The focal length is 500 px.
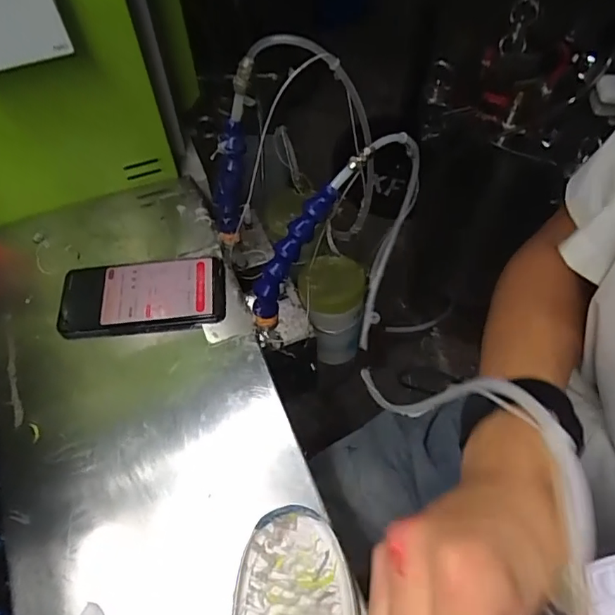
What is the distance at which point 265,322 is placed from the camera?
19.22 inches

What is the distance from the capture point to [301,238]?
1.430ft

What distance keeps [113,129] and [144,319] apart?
0.20 m

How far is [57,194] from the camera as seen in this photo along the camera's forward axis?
0.56 metres

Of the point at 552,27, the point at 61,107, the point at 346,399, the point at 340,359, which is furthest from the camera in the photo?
the point at 346,399

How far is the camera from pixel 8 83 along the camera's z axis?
1.459ft

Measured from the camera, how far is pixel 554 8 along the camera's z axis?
2.813 feet

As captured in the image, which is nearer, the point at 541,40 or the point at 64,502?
the point at 64,502

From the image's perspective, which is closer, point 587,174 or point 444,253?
point 587,174

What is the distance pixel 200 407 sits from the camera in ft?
1.48

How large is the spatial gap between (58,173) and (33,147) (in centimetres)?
3.9

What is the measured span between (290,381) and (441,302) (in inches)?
26.39

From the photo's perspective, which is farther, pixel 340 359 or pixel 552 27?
pixel 552 27

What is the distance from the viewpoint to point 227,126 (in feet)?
1.45

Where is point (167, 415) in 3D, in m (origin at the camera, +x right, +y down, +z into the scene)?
(-0.124, 0.096, 0.446)

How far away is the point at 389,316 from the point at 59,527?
0.94 meters

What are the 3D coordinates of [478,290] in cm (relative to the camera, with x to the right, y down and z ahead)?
(38.1, -3.8, 112.1)

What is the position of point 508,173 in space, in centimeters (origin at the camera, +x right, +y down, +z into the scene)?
(31.8, -21.2, 79.8)

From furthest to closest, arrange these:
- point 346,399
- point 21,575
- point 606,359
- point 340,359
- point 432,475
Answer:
point 346,399
point 340,359
point 432,475
point 21,575
point 606,359

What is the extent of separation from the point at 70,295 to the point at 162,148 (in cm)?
19.0

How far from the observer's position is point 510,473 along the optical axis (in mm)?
230

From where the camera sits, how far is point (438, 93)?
2.729 ft

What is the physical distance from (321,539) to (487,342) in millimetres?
193
